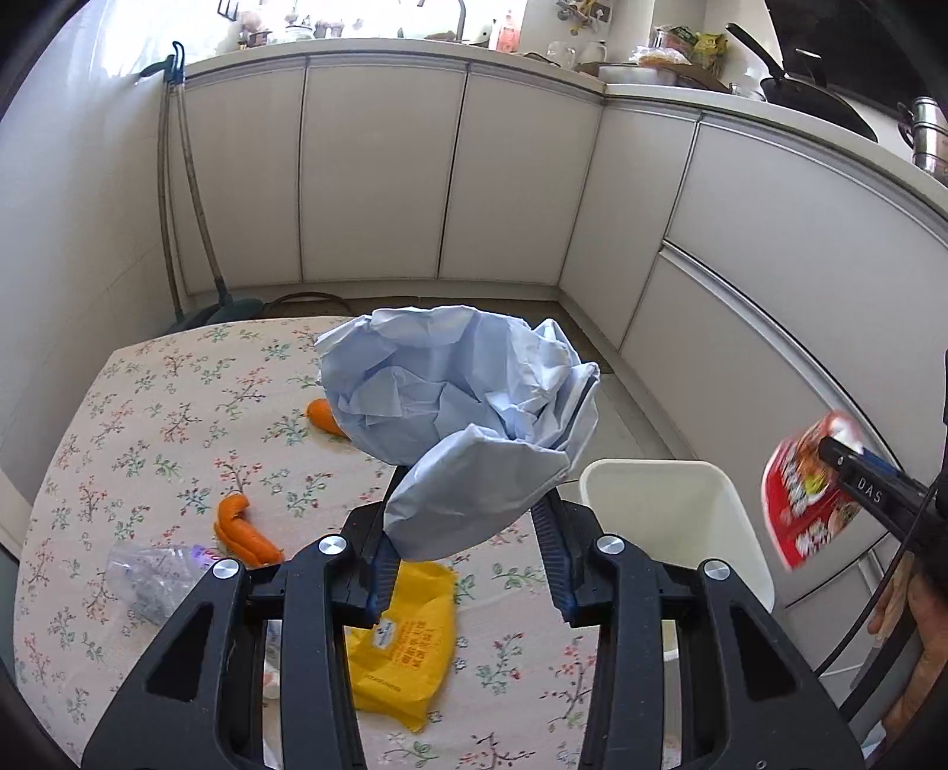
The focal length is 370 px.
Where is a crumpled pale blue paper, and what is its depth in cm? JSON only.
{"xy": [457, 409], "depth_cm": 9.6}
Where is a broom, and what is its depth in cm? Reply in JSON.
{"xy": [207, 238], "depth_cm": 60.7}
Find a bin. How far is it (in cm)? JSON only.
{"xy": [682, 510], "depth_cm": 41.7}
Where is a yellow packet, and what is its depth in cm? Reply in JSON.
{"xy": [403, 640], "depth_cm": 20.7}
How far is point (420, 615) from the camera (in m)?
0.225
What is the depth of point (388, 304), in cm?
106.1
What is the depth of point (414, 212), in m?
0.902
